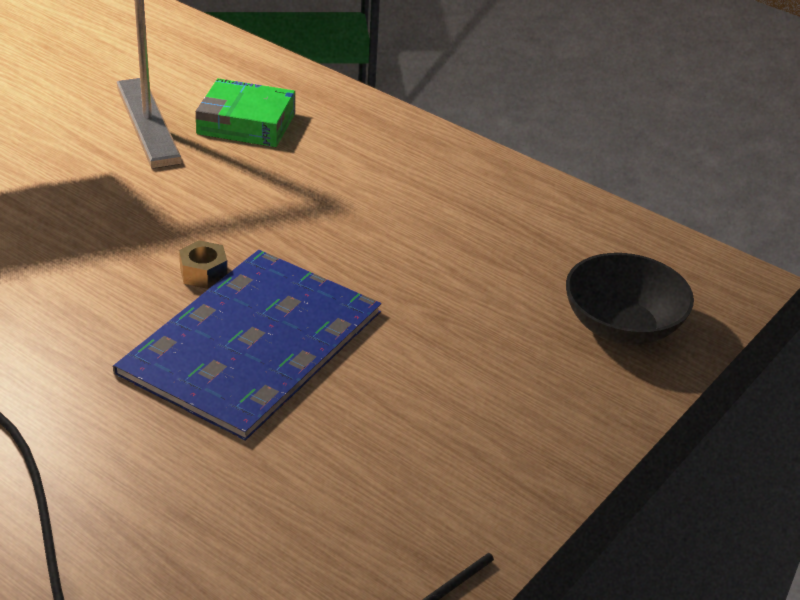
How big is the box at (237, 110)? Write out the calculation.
Actual size ≈ 9.2 cm
Edges: (200, 104), (291, 119)
Size in the image = sqrt((291 - 200)^2 + (119 - 104)^2) = 92 px
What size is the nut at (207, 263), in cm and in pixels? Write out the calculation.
Actual size ≈ 3.9 cm
Edges: (180, 266), (226, 262)
Size in the image = sqrt((226 - 180)^2 + (266 - 262)^2) = 46 px
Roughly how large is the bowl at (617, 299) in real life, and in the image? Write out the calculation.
Actual size ≈ 10.8 cm
Edges: (568, 299), (693, 299)
Size in the image = 693 - 568 = 125 px
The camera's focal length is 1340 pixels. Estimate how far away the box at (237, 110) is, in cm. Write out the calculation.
Depth = focal length * actual size / size in the image = 1340 * 9.2 / 92 = 134.0 cm
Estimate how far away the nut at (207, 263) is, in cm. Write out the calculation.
Depth = focal length * actual size / size in the image = 1340 * 3.9 / 46 = 113.6 cm
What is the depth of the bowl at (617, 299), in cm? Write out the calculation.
Depth = focal length * actual size / size in the image = 1340 * 10.8 / 125 = 115.8 cm
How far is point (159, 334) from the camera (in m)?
1.09
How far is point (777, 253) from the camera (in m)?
2.73
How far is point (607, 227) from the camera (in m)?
1.26
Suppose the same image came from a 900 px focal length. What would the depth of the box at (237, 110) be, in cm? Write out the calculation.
Depth = focal length * actual size / size in the image = 900 * 9.2 / 92 = 90.0 cm
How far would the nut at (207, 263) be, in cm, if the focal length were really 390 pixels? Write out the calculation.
Depth = focal length * actual size / size in the image = 390 * 3.9 / 46 = 33.1 cm
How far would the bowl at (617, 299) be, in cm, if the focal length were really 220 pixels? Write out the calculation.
Depth = focal length * actual size / size in the image = 220 * 10.8 / 125 = 19.0 cm
